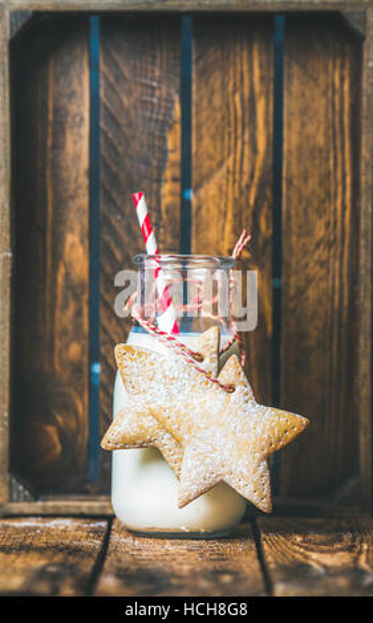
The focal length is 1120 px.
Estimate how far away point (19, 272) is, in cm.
65.2
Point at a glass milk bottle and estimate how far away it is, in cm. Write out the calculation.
Pixel: (146, 464)
Endpoints: (167, 536), (183, 257)
Size in pixels = √((183 − 167)² + (536 − 257)²) = 279 px
Actual size ≈ 14.6 cm
Depth = focal length × actual size ÷ size in pixels = 1120 × 14.6 ÷ 279 = 58.6 cm
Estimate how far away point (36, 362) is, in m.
0.66
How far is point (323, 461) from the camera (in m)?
0.66
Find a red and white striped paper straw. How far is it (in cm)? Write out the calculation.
Pixel: (159, 280)
Endpoints: (137, 192), (173, 333)
Size in pixels = √((173 − 137)² + (333 − 192)²) = 146 px
Actual size ≈ 7.6 cm
Depth = focal length × actual size ÷ size in pixels = 1120 × 7.6 ÷ 146 = 58.3 cm
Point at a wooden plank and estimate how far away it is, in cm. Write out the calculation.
Pixel: (320, 255)
Endpoints: (320, 20), (320, 493)
Size in pixels = 493 − 20 = 473 px
Actual size ≈ 27.6 cm
Depth = focal length × actual size ÷ size in pixels = 1120 × 27.6 ÷ 473 = 65.4 cm
